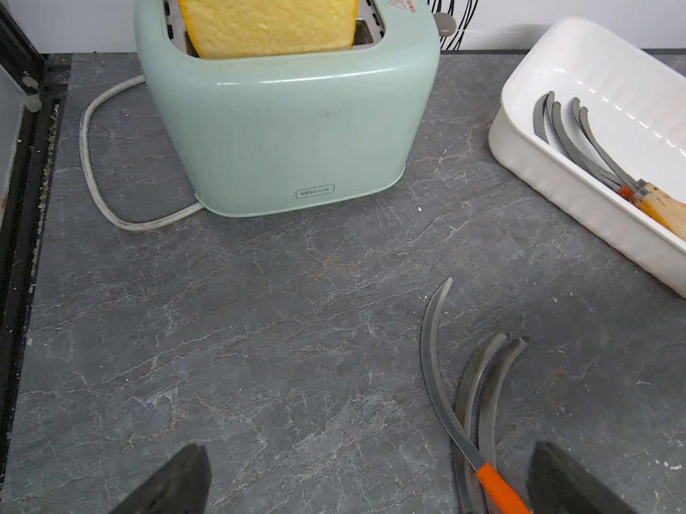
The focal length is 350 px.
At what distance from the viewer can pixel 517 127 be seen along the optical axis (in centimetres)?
36.6

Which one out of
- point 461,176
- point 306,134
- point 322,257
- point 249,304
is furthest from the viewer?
point 461,176

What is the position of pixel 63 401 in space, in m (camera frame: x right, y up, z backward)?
(-0.225, -0.110, -0.301)

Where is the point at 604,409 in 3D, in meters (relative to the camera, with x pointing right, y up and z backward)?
(0.261, -0.142, -0.330)

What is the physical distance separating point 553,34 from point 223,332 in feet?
1.704

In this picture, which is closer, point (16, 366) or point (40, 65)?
point (16, 366)

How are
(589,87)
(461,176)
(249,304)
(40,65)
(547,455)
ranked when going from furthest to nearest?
(589,87), (40,65), (461,176), (249,304), (547,455)

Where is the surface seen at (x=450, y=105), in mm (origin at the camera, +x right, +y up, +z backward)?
(147, 192, -467)

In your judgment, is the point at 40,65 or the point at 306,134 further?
the point at 40,65

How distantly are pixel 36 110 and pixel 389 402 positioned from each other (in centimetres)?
52.4

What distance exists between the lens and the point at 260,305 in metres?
0.342

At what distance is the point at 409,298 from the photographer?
0.358m

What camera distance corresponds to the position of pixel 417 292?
0.360 m

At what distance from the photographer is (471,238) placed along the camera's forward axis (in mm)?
390

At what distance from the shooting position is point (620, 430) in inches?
12.75

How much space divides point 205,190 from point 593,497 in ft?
1.079

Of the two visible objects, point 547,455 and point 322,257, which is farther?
point 322,257

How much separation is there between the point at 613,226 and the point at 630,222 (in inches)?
0.84

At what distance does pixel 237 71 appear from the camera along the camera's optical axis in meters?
0.233

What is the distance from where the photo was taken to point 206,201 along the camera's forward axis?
348 millimetres

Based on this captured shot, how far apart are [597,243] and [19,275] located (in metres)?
0.612

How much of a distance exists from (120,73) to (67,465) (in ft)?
1.276

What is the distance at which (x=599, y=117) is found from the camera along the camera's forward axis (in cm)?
47.8
